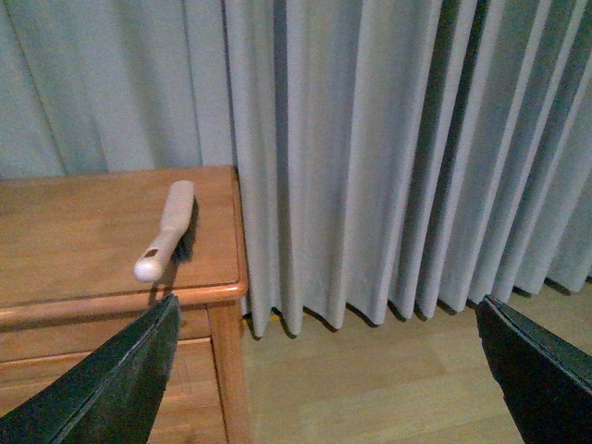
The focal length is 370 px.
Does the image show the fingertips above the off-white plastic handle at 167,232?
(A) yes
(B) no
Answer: (B) no
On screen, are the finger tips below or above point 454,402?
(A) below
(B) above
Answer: (B) above
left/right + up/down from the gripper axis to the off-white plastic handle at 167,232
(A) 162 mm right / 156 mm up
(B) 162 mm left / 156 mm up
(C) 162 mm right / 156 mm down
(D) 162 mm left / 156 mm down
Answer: (D) 162 mm left / 156 mm down
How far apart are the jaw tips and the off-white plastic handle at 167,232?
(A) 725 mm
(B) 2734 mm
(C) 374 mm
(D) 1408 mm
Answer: (C) 374 mm
